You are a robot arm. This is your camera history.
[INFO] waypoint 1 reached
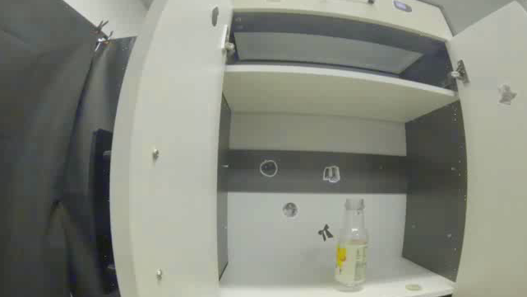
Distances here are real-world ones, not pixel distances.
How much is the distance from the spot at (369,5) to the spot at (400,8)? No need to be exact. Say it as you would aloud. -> Eight centimetres
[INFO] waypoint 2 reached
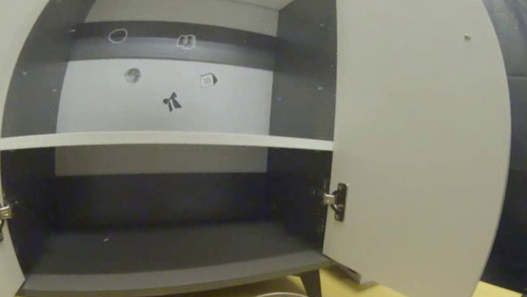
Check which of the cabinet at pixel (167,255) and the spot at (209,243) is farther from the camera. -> The spot at (209,243)
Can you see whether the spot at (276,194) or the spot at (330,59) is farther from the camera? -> The spot at (276,194)
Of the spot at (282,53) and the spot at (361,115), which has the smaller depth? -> The spot at (361,115)
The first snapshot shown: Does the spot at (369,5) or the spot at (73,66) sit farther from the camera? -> The spot at (73,66)
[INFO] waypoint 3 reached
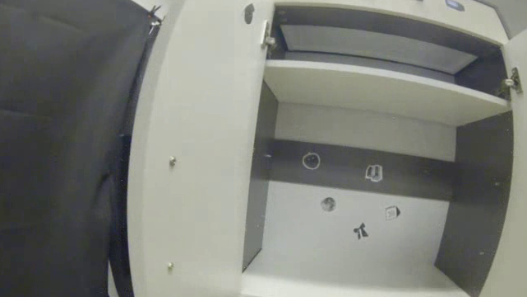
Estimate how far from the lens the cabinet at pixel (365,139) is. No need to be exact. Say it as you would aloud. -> Sixty-seven centimetres
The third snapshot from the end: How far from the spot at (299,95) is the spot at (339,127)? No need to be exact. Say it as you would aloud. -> Eighteen centimetres
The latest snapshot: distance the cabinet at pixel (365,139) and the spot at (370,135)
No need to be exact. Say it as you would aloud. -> Two centimetres
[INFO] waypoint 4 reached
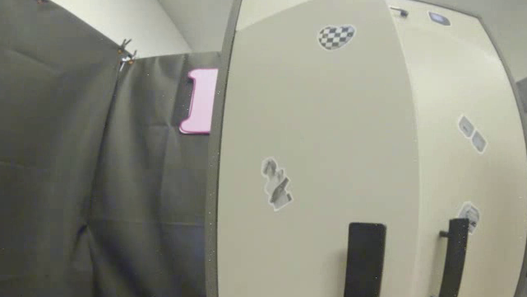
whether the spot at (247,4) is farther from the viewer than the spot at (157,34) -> No
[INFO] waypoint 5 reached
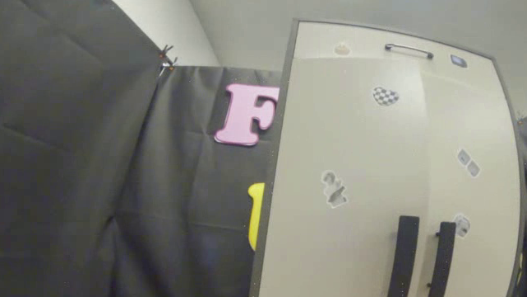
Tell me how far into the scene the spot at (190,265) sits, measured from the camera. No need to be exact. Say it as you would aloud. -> Eighty-six centimetres
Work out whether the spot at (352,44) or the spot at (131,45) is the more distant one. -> The spot at (131,45)
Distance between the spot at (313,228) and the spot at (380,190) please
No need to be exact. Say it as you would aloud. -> Fourteen centimetres
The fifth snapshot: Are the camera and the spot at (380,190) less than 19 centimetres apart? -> No
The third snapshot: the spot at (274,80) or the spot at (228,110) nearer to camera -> The spot at (228,110)
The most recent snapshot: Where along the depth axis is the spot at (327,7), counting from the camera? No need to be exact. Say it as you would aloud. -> Two hundred twelve centimetres
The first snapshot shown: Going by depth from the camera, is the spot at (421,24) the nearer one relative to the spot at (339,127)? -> Yes
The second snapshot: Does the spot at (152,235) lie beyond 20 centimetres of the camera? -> Yes
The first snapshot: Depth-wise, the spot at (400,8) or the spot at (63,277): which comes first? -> The spot at (400,8)
